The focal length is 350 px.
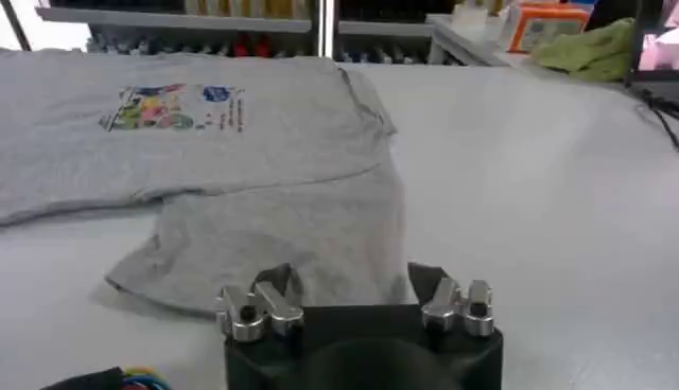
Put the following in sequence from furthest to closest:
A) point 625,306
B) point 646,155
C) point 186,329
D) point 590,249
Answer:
point 646,155 > point 590,249 > point 625,306 > point 186,329

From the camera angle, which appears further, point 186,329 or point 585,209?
point 585,209

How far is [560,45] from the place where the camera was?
2.109 feet

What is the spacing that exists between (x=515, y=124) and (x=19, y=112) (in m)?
0.507

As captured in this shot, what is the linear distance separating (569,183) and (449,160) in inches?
4.16

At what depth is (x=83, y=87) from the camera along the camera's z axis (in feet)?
1.268

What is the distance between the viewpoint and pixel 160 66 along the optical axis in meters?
0.452

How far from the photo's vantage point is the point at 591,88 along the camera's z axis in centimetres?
51.0

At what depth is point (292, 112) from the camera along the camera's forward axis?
1.245ft

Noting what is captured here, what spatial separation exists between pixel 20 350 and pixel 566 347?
27.9 cm

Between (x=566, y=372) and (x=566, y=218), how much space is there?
0.133 m

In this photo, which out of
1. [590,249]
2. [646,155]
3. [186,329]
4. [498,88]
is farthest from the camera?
[498,88]

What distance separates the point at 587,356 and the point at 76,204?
0.336 m

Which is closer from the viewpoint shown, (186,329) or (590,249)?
(186,329)

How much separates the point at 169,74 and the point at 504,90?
0.439 m

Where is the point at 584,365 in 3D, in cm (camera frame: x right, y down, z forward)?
(12.5, 8.5, 18.1)

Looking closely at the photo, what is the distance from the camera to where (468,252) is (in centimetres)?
23.7

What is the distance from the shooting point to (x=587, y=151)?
0.360 meters

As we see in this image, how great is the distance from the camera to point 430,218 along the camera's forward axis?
0.864ft

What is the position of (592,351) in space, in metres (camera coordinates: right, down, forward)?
(0.134, 0.081, 0.187)

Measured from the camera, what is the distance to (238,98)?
0.399 meters

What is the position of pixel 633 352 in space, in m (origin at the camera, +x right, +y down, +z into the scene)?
(0.157, 0.082, 0.188)

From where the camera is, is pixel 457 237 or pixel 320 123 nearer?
pixel 457 237
